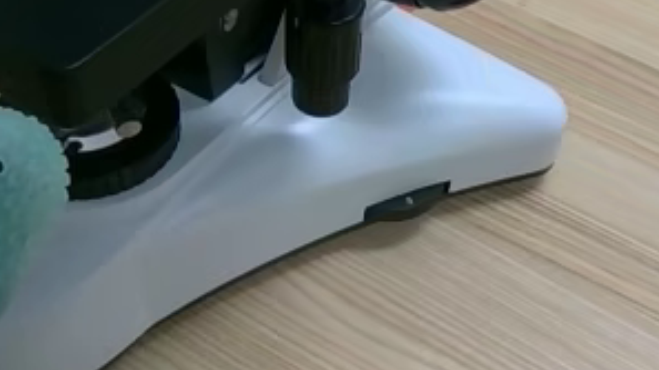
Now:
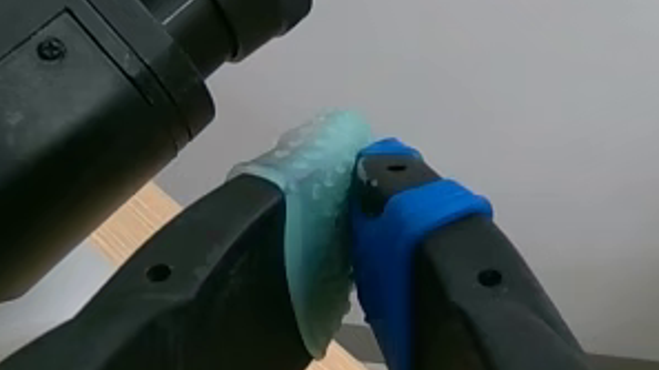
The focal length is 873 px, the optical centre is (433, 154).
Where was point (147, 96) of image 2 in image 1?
moved
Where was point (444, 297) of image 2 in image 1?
on the gripper
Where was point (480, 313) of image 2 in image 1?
on the gripper
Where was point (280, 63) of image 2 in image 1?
out of view
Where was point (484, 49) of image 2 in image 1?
out of view
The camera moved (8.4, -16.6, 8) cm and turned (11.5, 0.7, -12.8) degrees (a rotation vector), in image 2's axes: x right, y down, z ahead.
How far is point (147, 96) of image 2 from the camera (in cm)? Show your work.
In image 1: it moved, so can't triangulate
Estimated depth ≈ 14.6 cm
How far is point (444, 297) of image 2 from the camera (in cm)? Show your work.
In image 1: it moves with the camera, so can't triangulate
Estimated depth ≈ 8.7 cm
